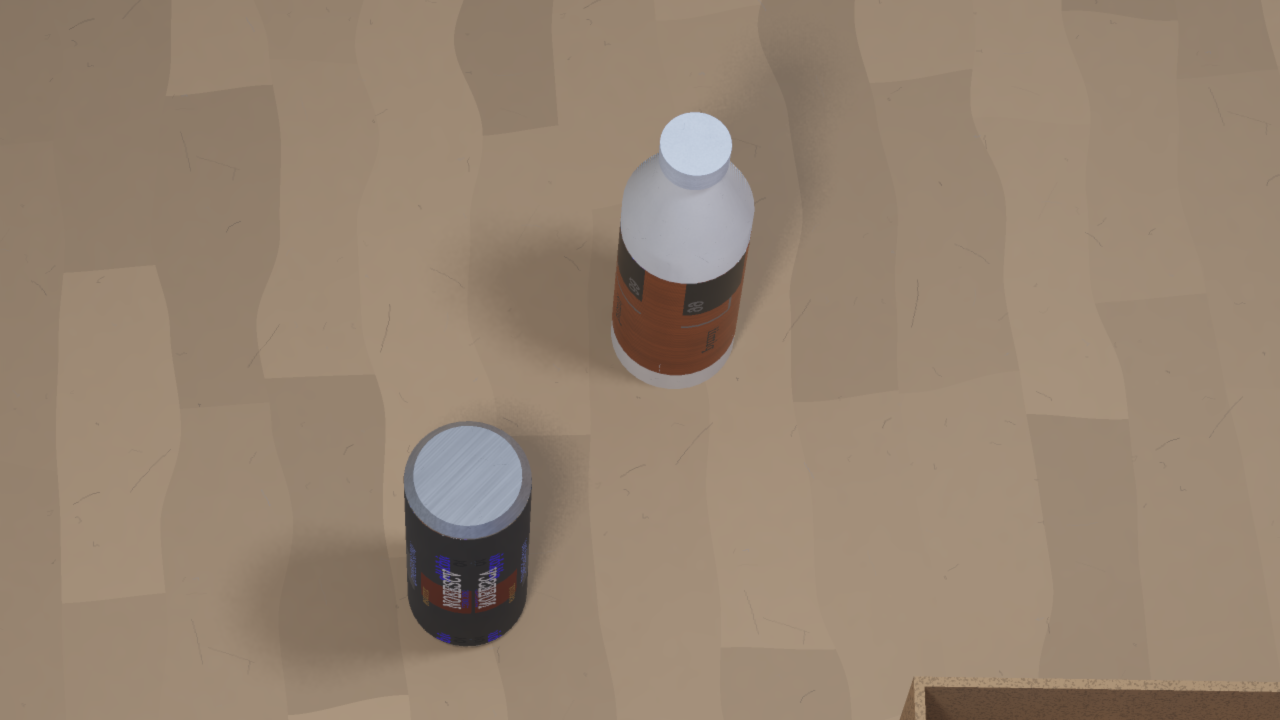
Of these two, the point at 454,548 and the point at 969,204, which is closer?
the point at 454,548

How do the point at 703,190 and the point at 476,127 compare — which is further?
the point at 476,127

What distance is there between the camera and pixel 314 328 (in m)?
1.659

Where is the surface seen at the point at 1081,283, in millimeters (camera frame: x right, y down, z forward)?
(207, -36, 1687)

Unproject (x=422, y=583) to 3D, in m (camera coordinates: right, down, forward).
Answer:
(-0.093, 0.096, 1.544)

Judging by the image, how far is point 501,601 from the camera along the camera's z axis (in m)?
1.555

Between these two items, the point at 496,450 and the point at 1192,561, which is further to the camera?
the point at 1192,561

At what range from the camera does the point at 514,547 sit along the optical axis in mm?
1510

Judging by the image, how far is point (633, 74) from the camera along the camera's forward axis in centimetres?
172.4

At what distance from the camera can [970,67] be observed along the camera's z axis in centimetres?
173.4

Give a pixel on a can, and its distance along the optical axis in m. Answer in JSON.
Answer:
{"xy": [467, 532], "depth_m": 1.477}

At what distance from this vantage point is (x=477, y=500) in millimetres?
1481

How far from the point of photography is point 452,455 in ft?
4.885

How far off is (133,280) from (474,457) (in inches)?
10.00

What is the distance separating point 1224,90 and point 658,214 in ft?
1.150

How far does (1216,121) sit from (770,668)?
357 millimetres

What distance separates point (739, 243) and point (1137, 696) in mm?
257

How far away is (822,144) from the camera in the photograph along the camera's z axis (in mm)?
1712
